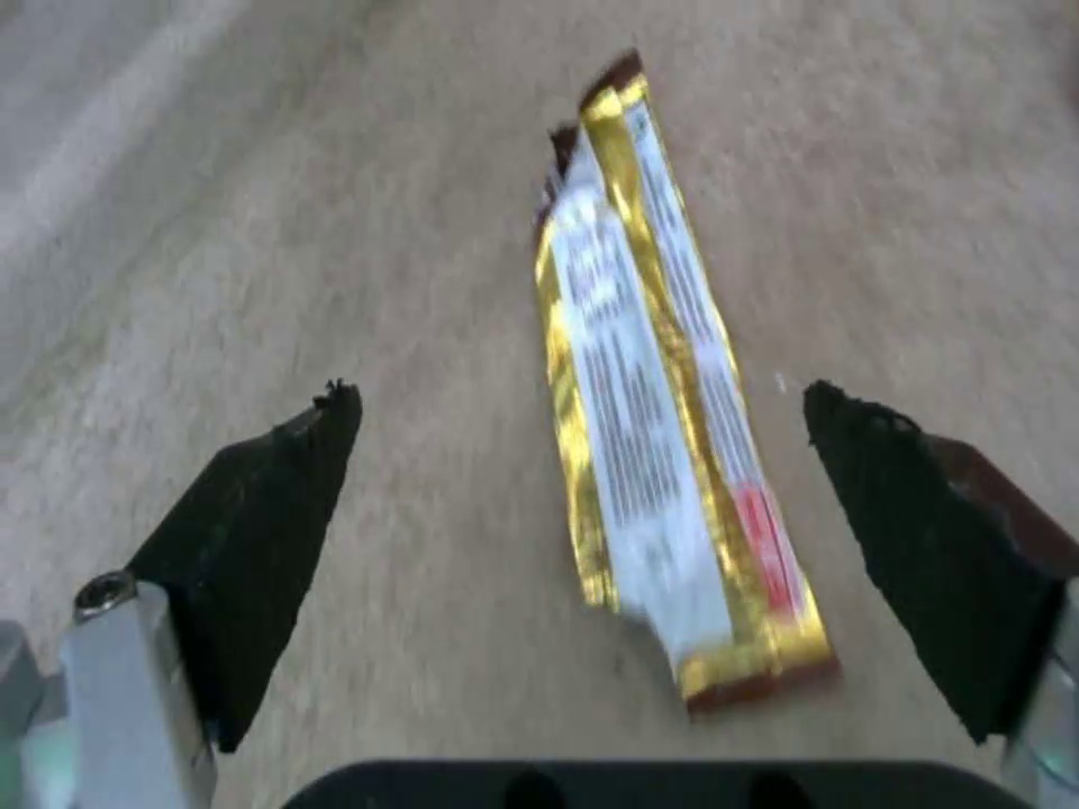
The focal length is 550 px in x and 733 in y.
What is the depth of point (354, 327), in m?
0.257
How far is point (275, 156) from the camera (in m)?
0.312
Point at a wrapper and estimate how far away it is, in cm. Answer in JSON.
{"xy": [683, 552], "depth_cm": 17.6}
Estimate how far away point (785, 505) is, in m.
0.185
